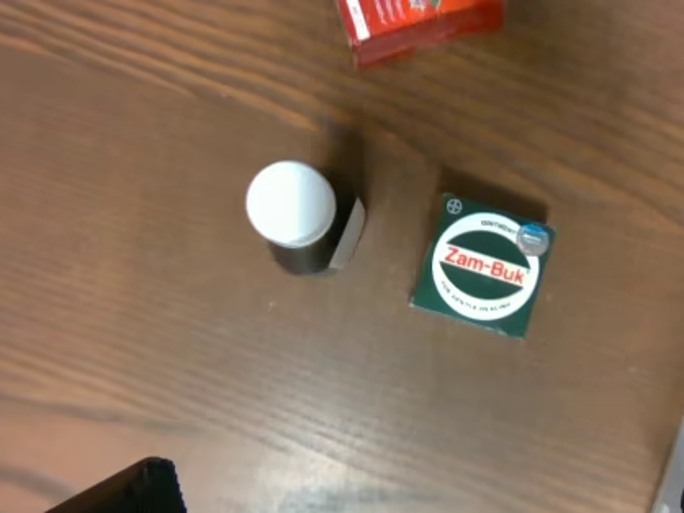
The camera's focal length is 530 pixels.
Does the green Zam-Buk box at column 490, row 247 surpass 30 mm in width? Write 1 for yes and 0 for no. 1
How wide do my fingers need to spread to hold the white cap? Tell me briefly. For the white cap, the width is 31 mm.
How far is the white cap from me, looking through this camera? Use a full sentence. The camera's distance to the white cap comes out to 189 mm.
Report the depth value at the red box at column 391, row 25. Use a full sentence. The z-distance from the camera to the red box at column 391, row 25 is 266 mm.
Please give distance of the white cap at column 290, row 201 from the green Zam-Buk box at column 490, row 247. Use a full sentence. The distance from the white cap at column 290, row 201 to the green Zam-Buk box at column 490, row 247 is 122 mm.
